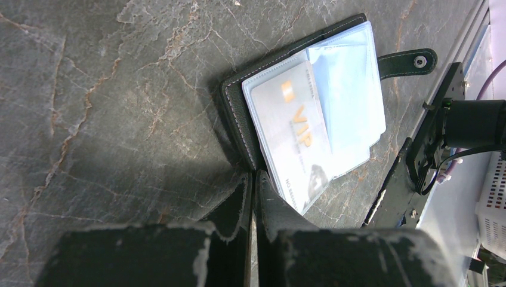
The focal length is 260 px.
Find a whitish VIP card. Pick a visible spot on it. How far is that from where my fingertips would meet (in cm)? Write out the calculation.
Where the fingertips would meet: pixel (253, 176), depth ≈ 14.9 cm
Whitish VIP card: pixel (287, 107), depth ≈ 15.5 cm
Forward = object depth - fingertip depth = 15.5 - 14.9 = 0.6 cm
Right of the fingertips ≈ 2.0 cm
Down from the fingertips ≈ -4.0 cm
Straight-line distance = √(forward² + right² + down²) = √(0.6² + 2.0² + (-4.0)²) = 4.5 cm
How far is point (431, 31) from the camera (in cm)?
31.2
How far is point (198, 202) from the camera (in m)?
0.135
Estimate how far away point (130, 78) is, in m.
0.108
